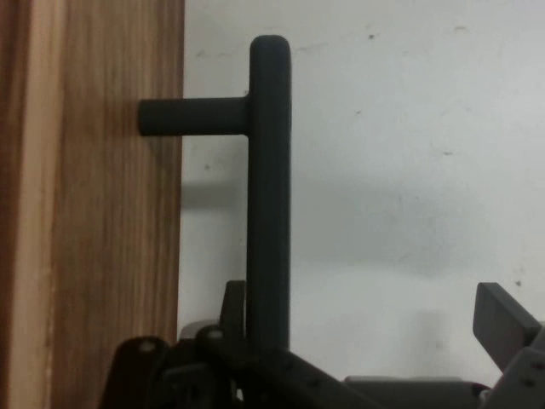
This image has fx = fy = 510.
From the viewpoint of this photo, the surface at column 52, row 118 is 14 cm away.
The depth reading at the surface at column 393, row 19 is 26 cm.
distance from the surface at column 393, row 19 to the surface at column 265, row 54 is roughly 10 cm
